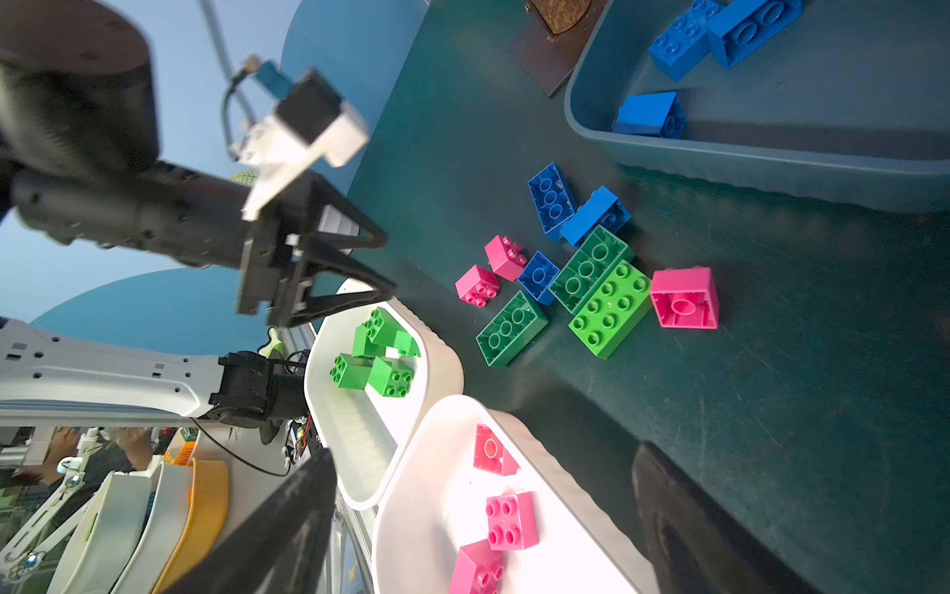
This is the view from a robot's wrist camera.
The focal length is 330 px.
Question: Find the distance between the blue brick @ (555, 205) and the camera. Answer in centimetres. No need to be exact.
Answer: Estimated at 30 centimetres.

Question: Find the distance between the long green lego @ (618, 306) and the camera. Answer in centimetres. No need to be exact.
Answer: Estimated at 24 centimetres.

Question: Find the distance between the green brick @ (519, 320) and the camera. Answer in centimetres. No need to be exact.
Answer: Estimated at 30 centimetres.

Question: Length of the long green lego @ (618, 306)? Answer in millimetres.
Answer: Roughly 62 millimetres at its longest.

